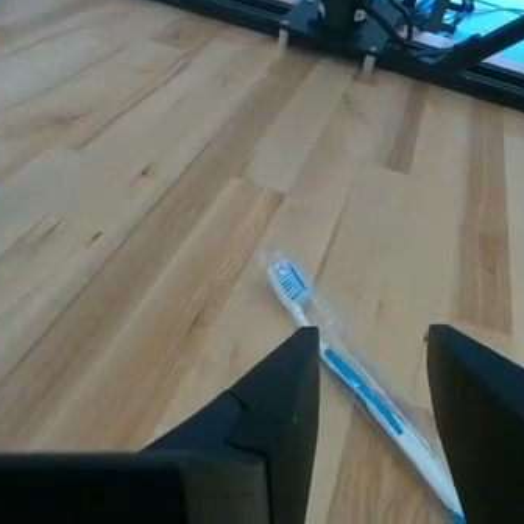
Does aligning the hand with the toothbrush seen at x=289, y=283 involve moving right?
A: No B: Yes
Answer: A
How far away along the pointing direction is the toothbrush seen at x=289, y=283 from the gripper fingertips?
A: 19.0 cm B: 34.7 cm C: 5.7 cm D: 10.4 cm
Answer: A
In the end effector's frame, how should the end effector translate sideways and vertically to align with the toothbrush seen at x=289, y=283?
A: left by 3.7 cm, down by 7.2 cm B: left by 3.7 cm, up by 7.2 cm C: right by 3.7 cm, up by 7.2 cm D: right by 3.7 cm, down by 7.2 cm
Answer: A
